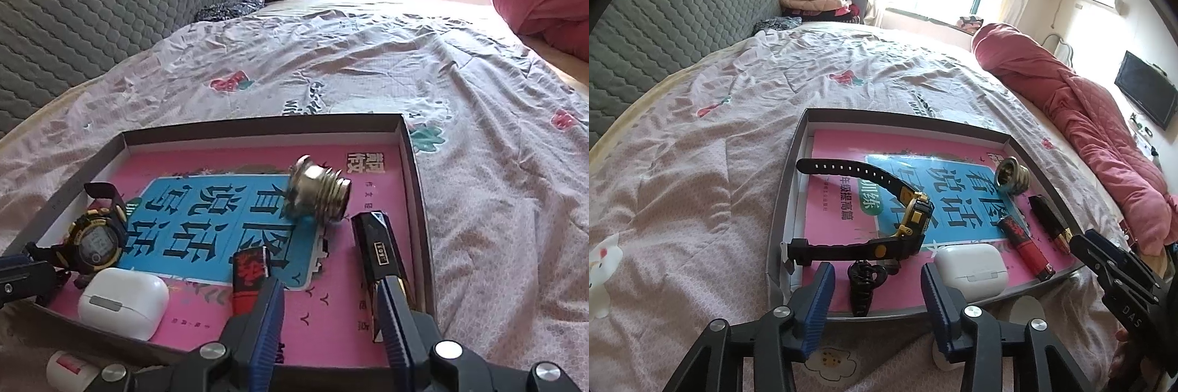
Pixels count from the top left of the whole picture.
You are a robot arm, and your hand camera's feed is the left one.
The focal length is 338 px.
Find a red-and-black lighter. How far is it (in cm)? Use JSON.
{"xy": [248, 275], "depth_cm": 17.9}
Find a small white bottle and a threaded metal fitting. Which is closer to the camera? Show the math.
Small white bottle: at (70, 372), depth: about 12.3 cm
Threaded metal fitting: at (316, 192), depth: about 20.5 cm
Compare the depths: 12.3 < 20.5
Closer to the camera: small white bottle
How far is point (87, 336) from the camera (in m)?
0.134
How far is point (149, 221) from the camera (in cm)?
23.8
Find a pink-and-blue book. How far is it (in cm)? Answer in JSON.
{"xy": [205, 221], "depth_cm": 23.2}
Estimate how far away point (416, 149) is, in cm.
30.7
